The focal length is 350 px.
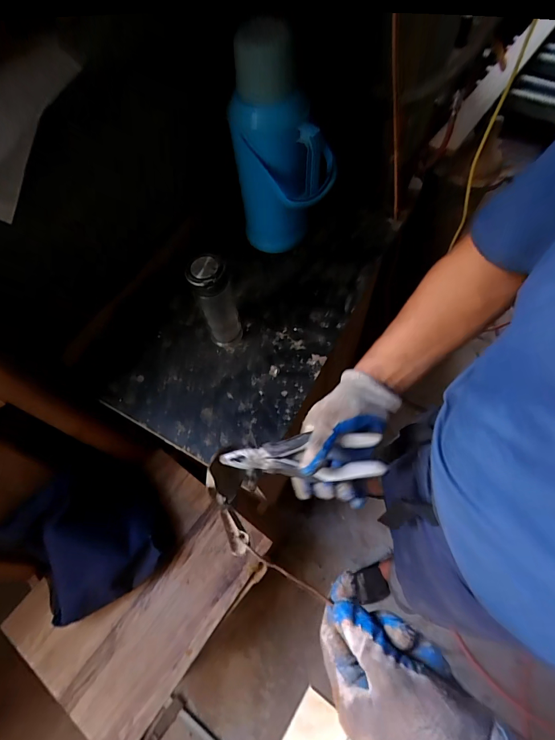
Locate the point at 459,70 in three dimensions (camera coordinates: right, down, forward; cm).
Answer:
(30.9, -50.9, 60.3)

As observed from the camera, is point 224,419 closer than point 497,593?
No

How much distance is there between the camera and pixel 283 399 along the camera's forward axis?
677mm

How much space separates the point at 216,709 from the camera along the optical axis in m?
1.026

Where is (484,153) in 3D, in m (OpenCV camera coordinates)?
(0.503, -0.525, 0.862)

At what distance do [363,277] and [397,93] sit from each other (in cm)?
50.0

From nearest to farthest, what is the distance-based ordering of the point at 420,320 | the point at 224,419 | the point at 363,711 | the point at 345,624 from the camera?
the point at 363,711 → the point at 345,624 → the point at 420,320 → the point at 224,419

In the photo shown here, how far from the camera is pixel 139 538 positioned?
2.480ft

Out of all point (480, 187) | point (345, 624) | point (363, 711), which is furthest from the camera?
point (480, 187)

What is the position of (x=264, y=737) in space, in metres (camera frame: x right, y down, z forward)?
(-0.037, 1.012, 0.977)

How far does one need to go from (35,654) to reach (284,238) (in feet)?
3.438

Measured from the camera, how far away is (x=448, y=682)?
0.255m

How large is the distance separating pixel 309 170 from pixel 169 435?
21.86 inches

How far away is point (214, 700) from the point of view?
1.034 meters

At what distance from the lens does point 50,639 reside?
0.770 metres

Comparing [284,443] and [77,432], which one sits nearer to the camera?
[284,443]

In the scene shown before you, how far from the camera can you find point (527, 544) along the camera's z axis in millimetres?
257

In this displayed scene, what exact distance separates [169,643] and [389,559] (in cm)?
68.8

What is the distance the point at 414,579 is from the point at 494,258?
0.583 m

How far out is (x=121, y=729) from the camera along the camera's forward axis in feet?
2.306

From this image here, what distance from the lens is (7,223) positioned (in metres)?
0.504

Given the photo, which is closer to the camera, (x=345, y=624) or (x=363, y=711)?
(x=363, y=711)

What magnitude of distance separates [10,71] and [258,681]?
1439 mm
